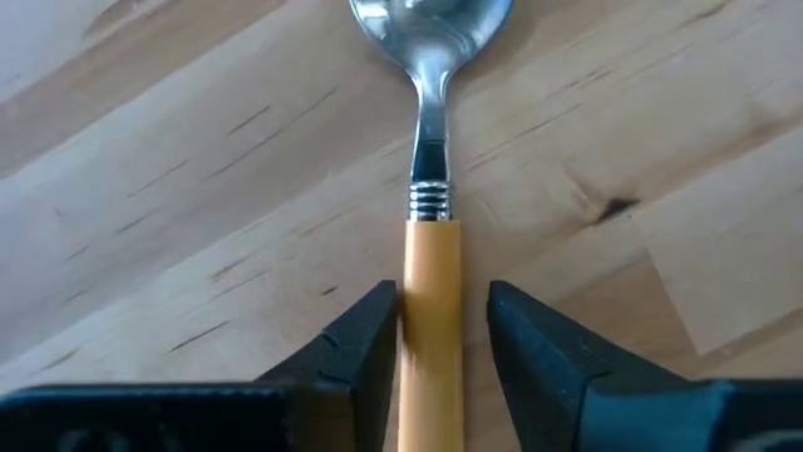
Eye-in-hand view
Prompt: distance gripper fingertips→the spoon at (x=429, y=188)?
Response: 1.2 inches

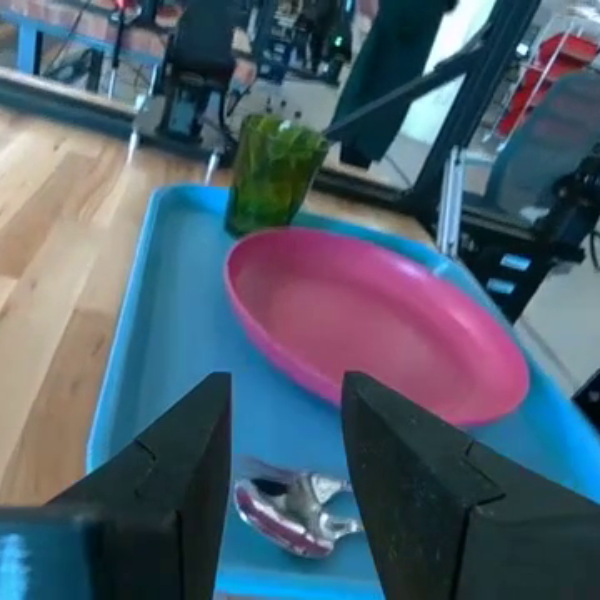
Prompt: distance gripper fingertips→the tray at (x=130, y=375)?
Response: 9.1 inches

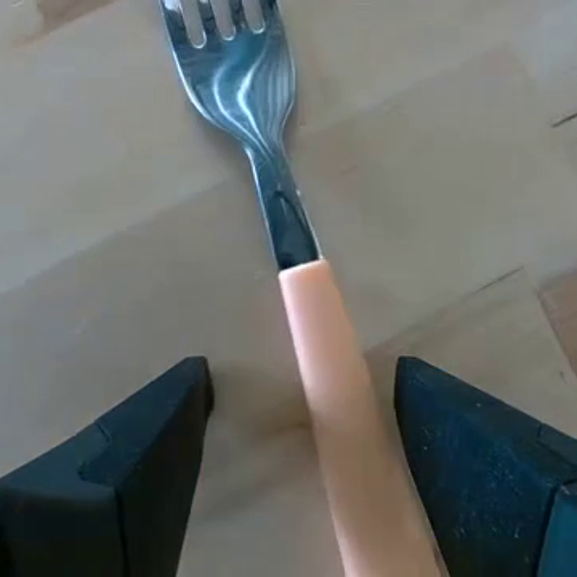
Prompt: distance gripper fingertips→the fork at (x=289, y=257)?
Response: 1.1 inches

